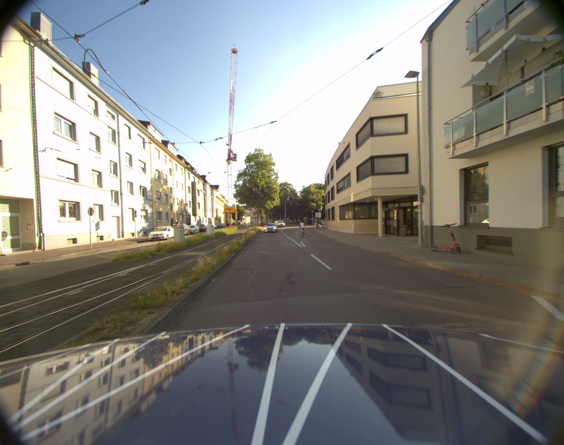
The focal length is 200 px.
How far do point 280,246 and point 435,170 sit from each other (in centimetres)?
887

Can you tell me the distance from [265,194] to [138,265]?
34.6 metres

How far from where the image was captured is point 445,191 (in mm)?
8798

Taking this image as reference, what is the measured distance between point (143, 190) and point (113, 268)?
21735mm

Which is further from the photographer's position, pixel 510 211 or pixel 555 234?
pixel 510 211

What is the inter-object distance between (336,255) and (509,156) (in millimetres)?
6493

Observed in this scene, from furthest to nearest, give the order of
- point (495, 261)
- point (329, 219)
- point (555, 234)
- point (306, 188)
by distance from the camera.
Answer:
point (306, 188) → point (329, 219) → point (495, 261) → point (555, 234)

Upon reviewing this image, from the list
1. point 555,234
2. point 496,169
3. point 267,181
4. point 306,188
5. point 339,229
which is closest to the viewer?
point 555,234

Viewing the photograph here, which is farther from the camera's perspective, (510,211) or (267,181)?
(267,181)

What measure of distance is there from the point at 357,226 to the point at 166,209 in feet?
95.3

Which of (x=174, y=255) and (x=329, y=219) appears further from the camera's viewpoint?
(x=329, y=219)

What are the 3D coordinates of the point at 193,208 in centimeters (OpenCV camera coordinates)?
(-2067, -384, 4583)

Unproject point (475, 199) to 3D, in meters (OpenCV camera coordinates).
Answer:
(7.52, -1.00, 7.75)

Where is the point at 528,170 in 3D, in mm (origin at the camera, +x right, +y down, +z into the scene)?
(7373, -1632, 5944)

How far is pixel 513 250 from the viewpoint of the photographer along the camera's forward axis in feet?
21.0

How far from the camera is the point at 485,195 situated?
7.40 m

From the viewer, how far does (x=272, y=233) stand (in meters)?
29.2

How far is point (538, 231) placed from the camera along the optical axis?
5777 mm

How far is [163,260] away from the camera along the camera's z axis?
30.5 feet

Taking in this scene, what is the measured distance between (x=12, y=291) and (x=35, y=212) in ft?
36.3

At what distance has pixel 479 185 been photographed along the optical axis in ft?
25.0

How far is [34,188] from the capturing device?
1215 cm

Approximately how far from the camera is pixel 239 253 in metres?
10.8
